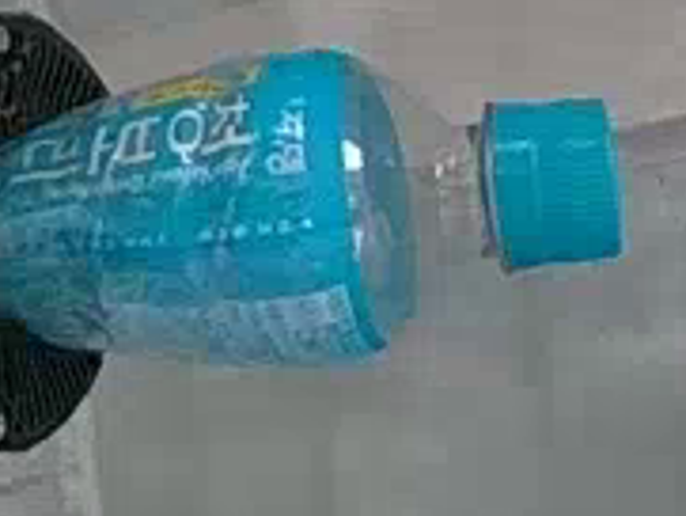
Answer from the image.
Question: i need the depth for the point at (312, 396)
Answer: It's 336 mm away.

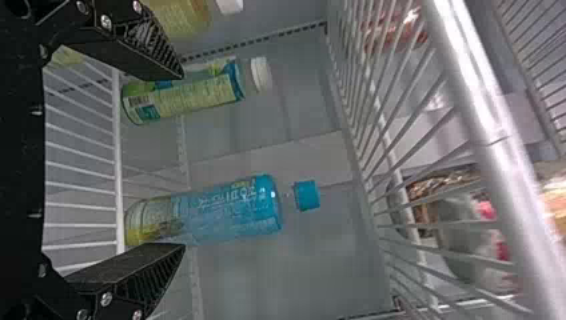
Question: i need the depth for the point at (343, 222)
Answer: It's 456 mm away.

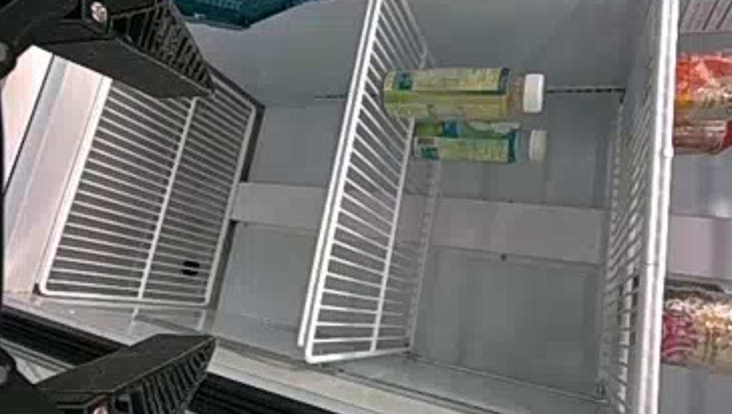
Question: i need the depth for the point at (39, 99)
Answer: It's 558 mm away.

